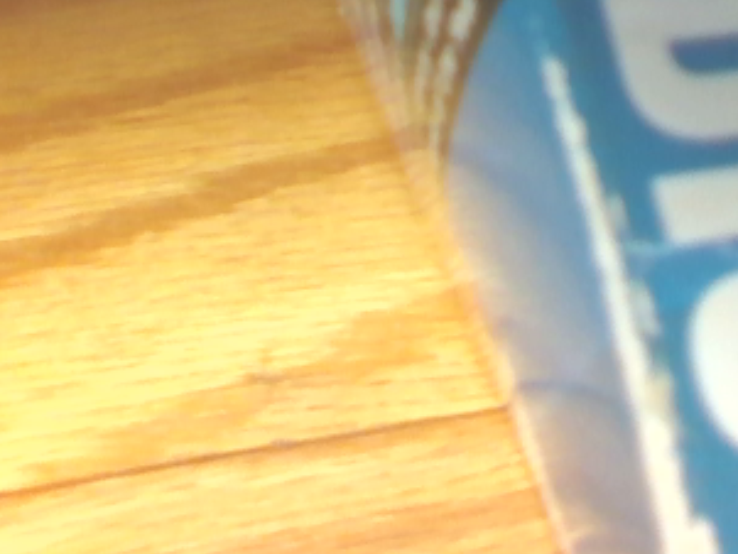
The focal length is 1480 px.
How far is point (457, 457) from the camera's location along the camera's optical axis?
7.16 inches

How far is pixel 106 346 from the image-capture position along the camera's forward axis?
0.605 feet

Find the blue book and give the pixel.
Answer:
(714, 140)

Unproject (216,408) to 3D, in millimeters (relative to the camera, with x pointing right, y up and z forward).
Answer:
(-19, -16, 183)

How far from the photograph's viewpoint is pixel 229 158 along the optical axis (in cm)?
19.1

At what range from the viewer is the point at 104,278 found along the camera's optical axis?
0.613 ft

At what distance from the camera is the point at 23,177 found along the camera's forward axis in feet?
0.623

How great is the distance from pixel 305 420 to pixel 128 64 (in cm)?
5.3

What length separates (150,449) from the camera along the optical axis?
0.595 ft

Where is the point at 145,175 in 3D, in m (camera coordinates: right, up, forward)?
(-0.029, 0.013, 0.190)

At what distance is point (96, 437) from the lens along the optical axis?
7.15 inches

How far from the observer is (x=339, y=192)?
7.49 inches
